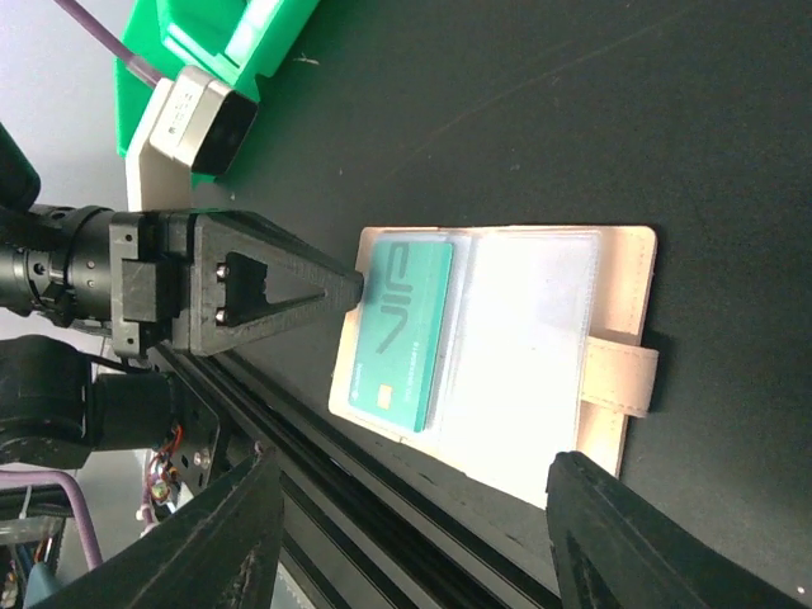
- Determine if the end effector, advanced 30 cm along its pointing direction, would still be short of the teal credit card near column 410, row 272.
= no
